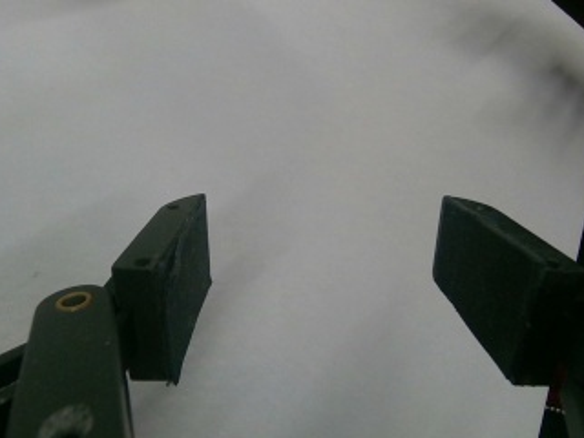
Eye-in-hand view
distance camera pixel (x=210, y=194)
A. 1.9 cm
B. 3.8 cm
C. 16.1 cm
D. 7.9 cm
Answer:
C
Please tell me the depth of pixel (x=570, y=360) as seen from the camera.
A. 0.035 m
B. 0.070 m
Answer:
B
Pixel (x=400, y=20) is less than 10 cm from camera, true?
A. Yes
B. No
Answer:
B
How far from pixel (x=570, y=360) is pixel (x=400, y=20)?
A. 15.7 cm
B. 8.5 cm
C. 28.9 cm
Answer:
C
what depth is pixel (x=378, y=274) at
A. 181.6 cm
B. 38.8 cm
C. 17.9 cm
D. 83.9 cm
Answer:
C
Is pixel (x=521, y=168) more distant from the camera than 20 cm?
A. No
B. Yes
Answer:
B
